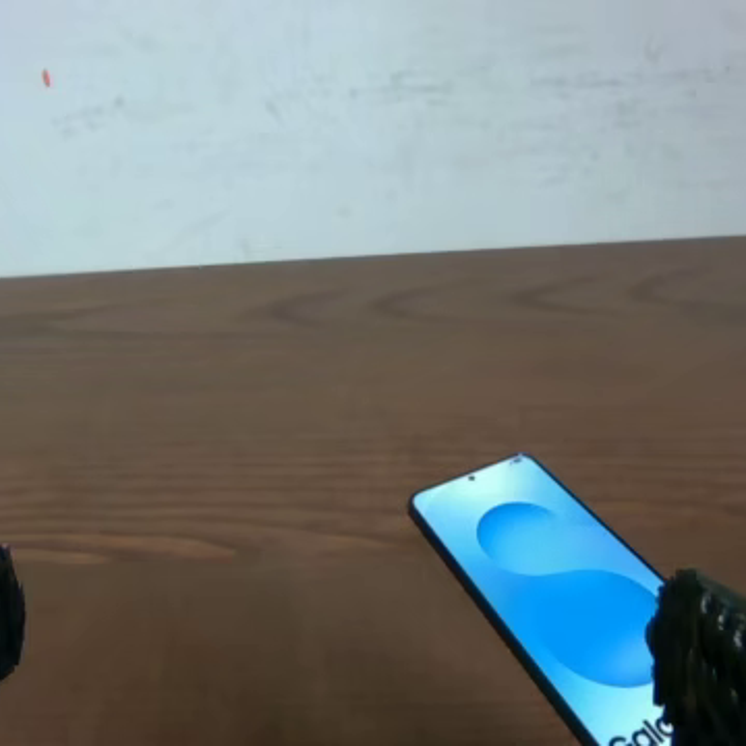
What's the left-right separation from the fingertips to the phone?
9.6 cm to the right

